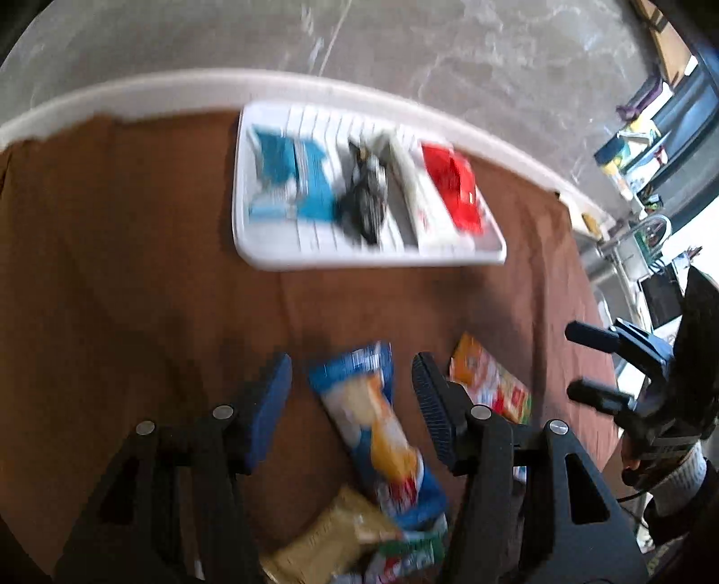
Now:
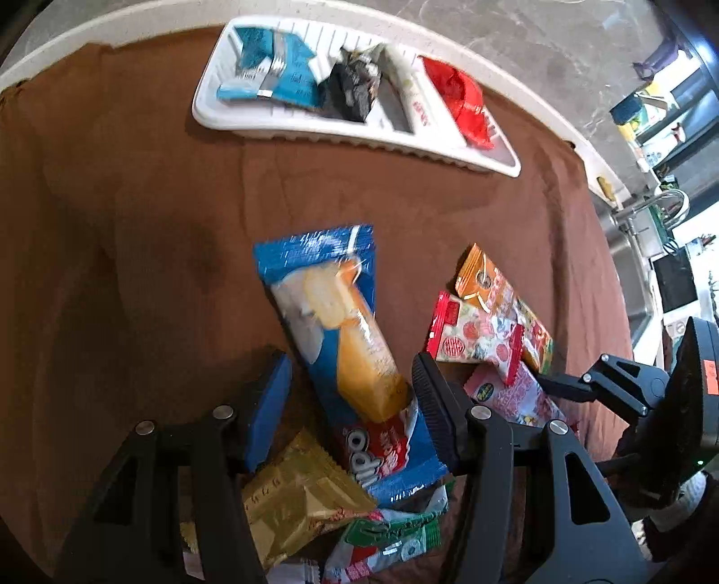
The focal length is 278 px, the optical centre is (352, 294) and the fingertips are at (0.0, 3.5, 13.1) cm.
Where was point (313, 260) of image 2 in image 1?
[349, 375]
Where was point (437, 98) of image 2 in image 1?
[437, 198]
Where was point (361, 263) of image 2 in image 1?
[384, 375]
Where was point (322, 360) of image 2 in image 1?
[361, 447]
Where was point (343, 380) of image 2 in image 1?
[376, 458]
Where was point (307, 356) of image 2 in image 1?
[350, 444]
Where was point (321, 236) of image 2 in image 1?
[353, 355]
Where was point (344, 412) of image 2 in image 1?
[375, 478]
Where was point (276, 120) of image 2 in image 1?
[306, 258]
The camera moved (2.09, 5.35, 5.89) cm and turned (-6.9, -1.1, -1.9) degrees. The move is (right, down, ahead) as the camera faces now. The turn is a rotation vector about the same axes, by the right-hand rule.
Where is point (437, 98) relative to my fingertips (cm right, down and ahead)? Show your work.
Same point in image 1: (437, 198)
Lens distortion: too large to triangulate
Depth ~ 21.4 cm
Right of the camera ~ 8.4 cm
Down from the camera ~ -19.2 cm
From the fingertips = (right, down, depth) - fingertips = (8.4, -19.2, 21.4) - (0.0, 3.5, 13.1) = (8.4, -22.7, 8.3) cm
Is that point where the fingertips would close? no
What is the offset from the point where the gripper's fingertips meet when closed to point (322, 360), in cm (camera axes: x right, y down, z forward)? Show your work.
Same point in image 1: (361, 447)
Lens distortion: too large to triangulate
Depth ~ 12.2 cm
Right of the camera = (x - centre x) * depth / focal length = (322 - 352) * 12.2 / 278 = -1.3 cm
Down from the camera = (y - centre y) * depth / focal length = (360 - 294) * 12.2 / 278 = 2.9 cm
From the fingertips = (right, down, depth) - fingertips = (-1.3, 2.9, 12.2) - (0.0, 3.5, 13.1) = (-1.3, -0.6, -0.9) cm
Is that point where the fingertips would close? yes
